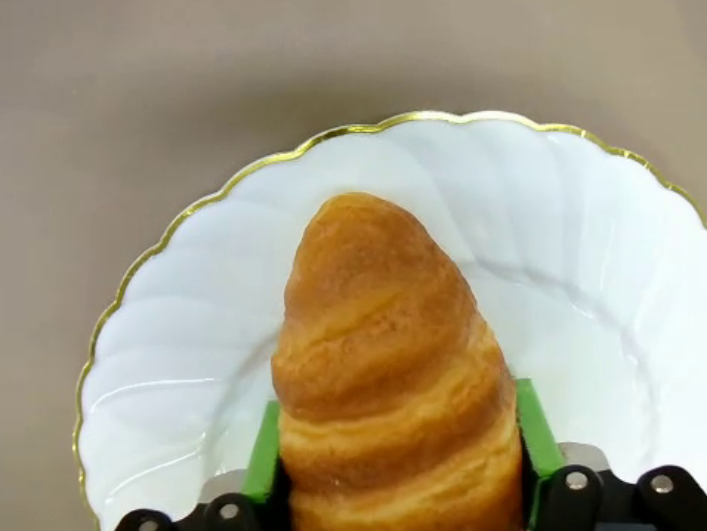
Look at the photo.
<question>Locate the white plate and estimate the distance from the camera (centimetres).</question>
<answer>(636,352), 14.1 centimetres</answer>
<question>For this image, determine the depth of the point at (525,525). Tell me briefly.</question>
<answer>10.7 centimetres or so.</answer>
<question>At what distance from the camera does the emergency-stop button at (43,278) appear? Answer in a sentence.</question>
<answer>I can't answer that: there isn't an emergency-stop button in the photo.</answer>
